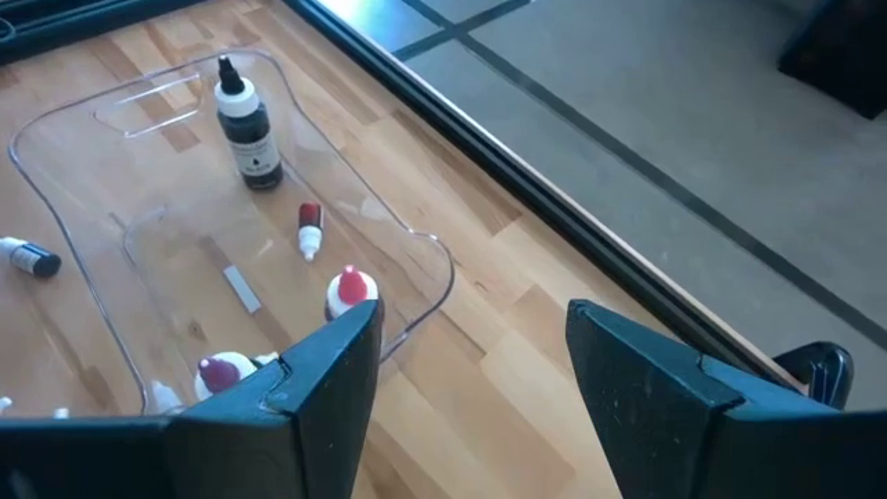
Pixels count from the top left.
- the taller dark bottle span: 112 mm.
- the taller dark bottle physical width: 35 mm.
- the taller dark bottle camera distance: 331 mm.
